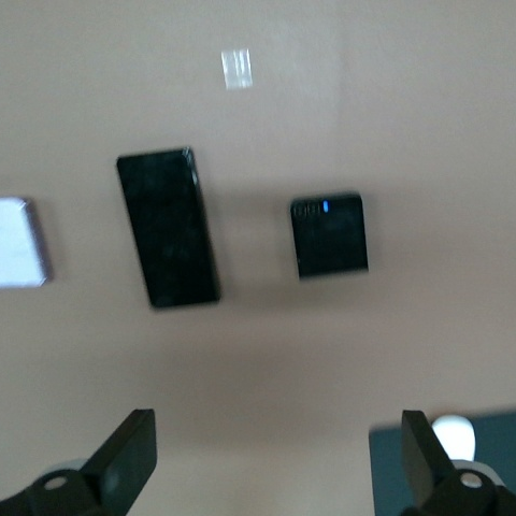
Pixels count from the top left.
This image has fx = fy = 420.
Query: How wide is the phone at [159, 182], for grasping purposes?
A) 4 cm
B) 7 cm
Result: B
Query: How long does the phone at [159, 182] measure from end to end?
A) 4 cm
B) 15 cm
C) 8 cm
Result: B
